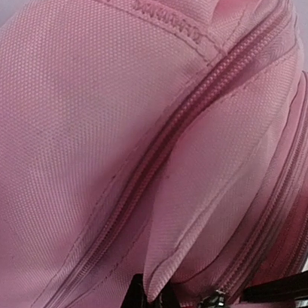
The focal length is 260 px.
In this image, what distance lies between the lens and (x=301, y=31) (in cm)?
50.8

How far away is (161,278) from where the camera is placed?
7.7 centimetres

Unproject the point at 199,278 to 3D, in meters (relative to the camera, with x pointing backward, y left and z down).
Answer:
(-0.088, -0.017, 0.047)

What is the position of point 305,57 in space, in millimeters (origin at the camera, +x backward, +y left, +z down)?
(-543, -385, -244)

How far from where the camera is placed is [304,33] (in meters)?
0.51

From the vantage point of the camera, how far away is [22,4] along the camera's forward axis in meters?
0.36

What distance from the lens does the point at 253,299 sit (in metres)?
0.08

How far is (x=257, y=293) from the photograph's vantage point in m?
0.08

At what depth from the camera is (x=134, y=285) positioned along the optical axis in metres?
0.08

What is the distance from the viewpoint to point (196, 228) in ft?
0.26

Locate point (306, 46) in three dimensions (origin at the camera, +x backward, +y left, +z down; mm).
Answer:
(-524, -380, -267)

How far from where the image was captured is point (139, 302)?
7.1 cm
